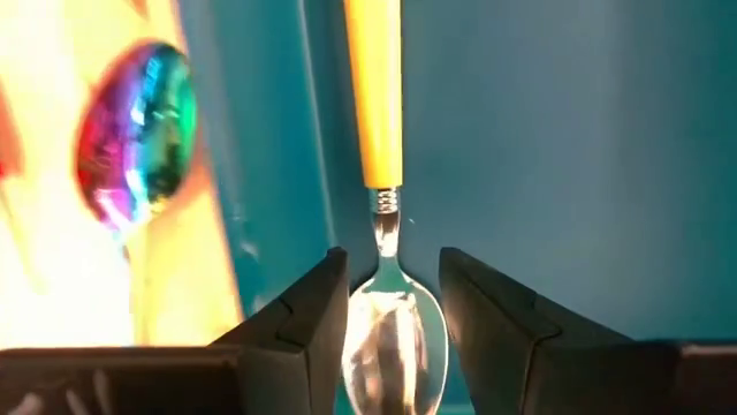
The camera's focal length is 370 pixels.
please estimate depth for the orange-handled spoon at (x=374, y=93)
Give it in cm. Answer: About 11.8 centimeters
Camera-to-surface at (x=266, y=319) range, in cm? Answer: About 6.7 centimeters
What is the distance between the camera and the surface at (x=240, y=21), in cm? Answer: About 13.1 centimeters
